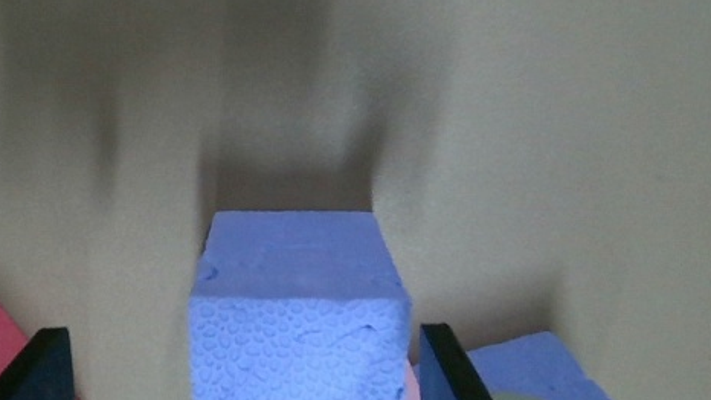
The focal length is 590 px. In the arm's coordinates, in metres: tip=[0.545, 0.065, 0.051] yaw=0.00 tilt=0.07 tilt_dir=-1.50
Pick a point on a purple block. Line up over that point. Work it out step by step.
Purple block: pixel (301, 306)
Spot straight below the gripper: (246, 333)
Offset right in the picture ≈ 0.015 m
Offset up in the picture ≈ 0.009 m
Picture right, in the arm's axes = (cos(yaw), sin(yaw)) = (cos(0.00), sin(0.00)) = (1.000, 0.000)
Picture up, in the arm's axes = (-sin(yaw), cos(yaw)) = (0.000, 1.000)
Move = offset right × picture right + offset up × picture up = 0.015 × (1.000, 0.000) + 0.009 × (0.000, 1.000) = (0.015, 0.009) m
New position = tip + move = (0.545, 0.065) + (0.015, 0.009) = (0.560, 0.074) m
Length of the move = √(0.015² + 0.009²) = 0.017 m
Lined up before the move (within 0.02 m)? 0.017 < 0.02, so yes
